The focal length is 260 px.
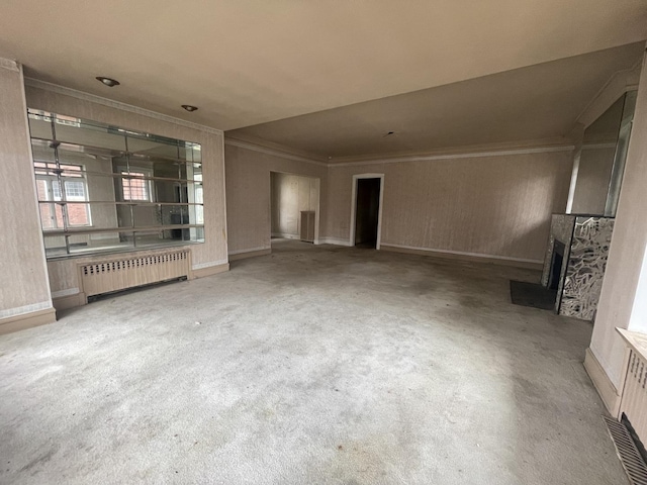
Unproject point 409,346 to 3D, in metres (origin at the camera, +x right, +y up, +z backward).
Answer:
(0.83, -0.99, -2.46)

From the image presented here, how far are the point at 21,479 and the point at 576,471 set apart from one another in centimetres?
271

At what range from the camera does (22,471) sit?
4.11ft

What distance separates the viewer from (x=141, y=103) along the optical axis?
134 inches

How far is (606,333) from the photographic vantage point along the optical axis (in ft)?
6.40

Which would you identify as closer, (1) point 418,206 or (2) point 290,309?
(2) point 290,309

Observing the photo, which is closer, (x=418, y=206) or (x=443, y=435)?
(x=443, y=435)

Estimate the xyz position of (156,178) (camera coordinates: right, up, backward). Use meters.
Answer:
(-2.62, 1.00, -4.02)

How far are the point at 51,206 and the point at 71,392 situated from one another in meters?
2.52

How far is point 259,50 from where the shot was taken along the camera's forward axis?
216 cm

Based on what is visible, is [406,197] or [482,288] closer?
[482,288]

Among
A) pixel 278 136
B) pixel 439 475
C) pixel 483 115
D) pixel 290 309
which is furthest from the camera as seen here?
pixel 278 136

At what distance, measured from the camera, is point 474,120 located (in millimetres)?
4395

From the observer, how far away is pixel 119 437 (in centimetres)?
145

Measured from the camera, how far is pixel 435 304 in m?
3.52

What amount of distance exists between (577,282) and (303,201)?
7272mm

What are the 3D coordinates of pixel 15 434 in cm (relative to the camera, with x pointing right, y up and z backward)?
(-174, -109, -145)

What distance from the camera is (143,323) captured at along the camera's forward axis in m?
2.79

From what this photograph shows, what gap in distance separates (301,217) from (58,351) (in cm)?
713

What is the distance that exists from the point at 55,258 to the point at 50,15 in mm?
2532

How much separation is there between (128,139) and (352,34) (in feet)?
11.3

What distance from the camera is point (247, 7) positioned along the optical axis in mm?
1681

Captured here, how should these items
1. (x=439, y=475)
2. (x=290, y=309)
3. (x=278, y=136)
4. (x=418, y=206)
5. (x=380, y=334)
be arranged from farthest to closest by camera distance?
(x=418, y=206) → (x=278, y=136) → (x=290, y=309) → (x=380, y=334) → (x=439, y=475)
